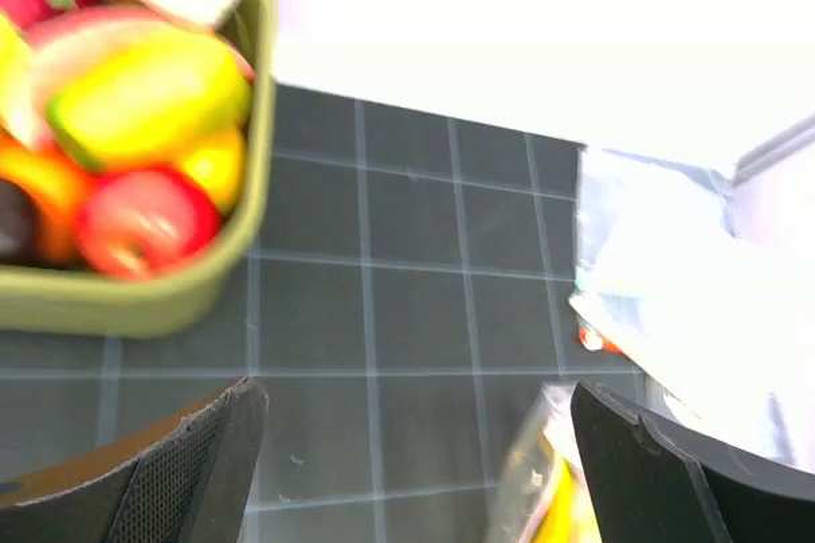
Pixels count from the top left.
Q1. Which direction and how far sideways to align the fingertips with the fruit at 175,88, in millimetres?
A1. left by 135

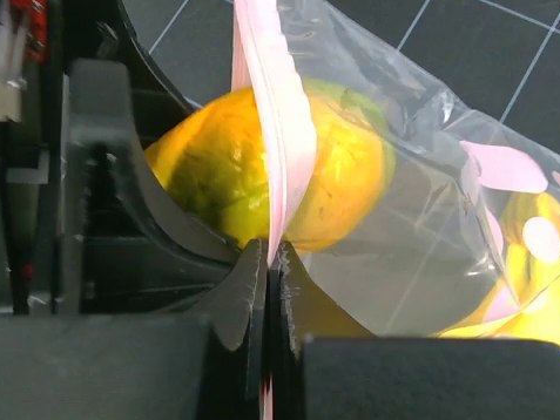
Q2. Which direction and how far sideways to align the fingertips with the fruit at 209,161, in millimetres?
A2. left by 19

